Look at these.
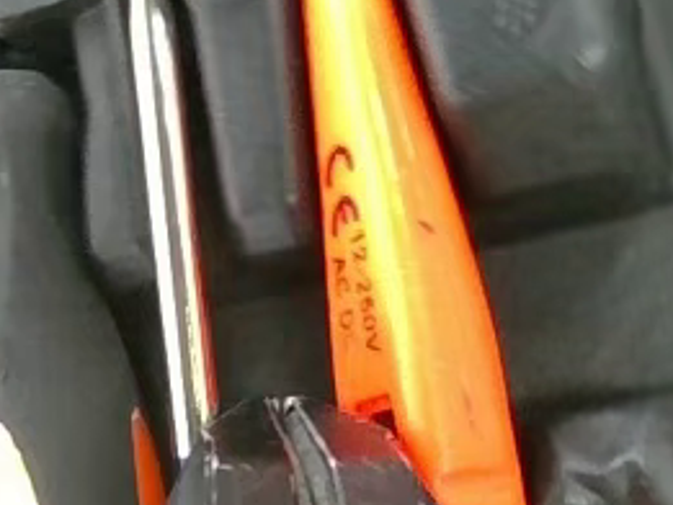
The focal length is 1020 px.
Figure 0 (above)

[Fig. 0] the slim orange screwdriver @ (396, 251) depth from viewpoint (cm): 9.5
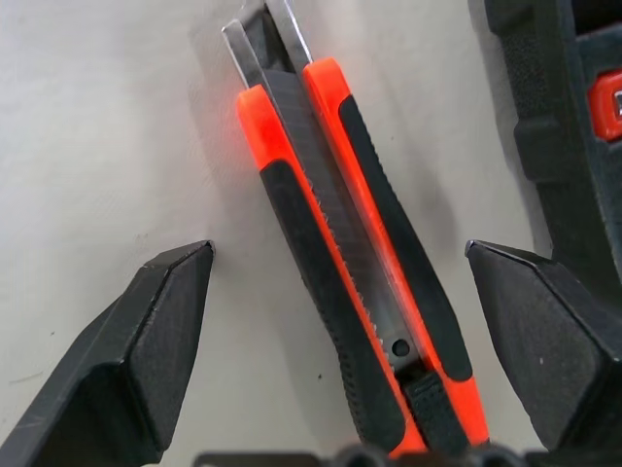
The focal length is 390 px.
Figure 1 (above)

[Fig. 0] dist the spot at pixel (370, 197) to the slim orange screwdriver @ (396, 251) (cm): 0.6
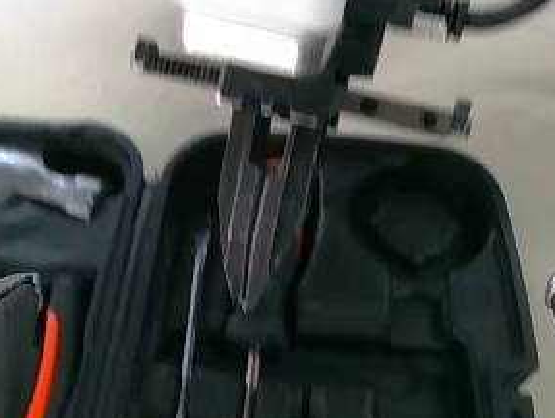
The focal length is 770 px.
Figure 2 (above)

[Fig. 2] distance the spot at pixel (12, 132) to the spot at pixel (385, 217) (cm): 15.1
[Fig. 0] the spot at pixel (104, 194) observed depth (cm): 10.9
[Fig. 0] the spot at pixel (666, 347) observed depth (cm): 10.4
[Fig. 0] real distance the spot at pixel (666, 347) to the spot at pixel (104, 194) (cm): 5.9
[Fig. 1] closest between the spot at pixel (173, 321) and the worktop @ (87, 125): spot at pixel (173, 321)
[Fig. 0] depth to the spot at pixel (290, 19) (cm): 10.5
